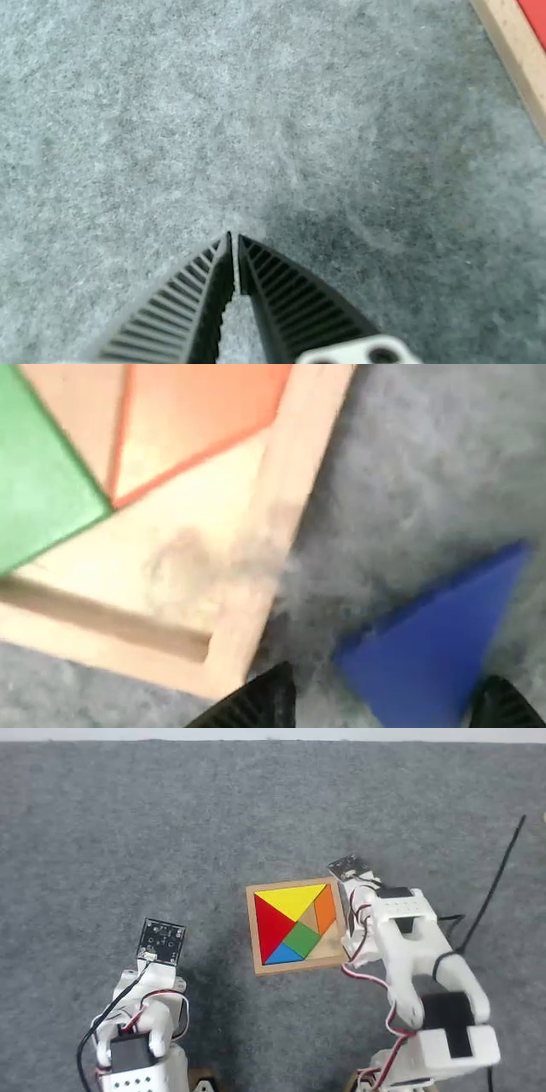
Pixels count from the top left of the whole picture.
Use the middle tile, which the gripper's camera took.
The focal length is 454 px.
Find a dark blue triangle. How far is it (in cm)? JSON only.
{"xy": [432, 657], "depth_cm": 11.0}
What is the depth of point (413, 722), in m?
0.12
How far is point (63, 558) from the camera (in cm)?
10.2
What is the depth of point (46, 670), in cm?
11.8
